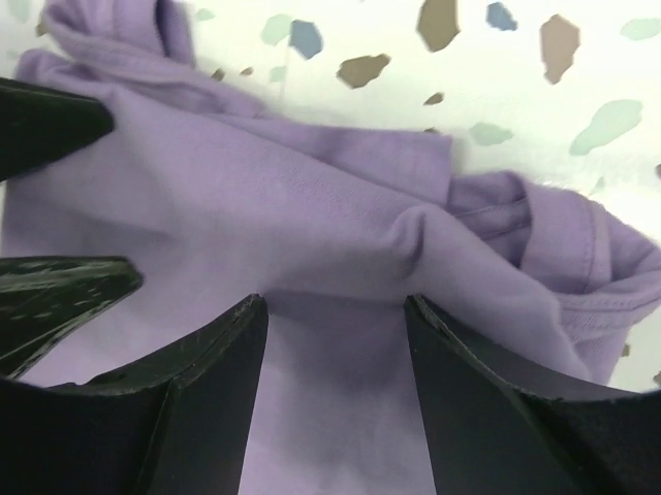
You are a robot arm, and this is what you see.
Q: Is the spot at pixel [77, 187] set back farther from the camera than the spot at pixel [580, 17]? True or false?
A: True.
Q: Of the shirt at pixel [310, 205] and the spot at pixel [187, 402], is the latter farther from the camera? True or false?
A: False.
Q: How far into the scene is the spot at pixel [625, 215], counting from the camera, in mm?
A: 136 mm.
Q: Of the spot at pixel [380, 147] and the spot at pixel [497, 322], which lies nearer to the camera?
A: The spot at pixel [497, 322].
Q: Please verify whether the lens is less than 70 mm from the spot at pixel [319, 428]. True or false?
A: False.
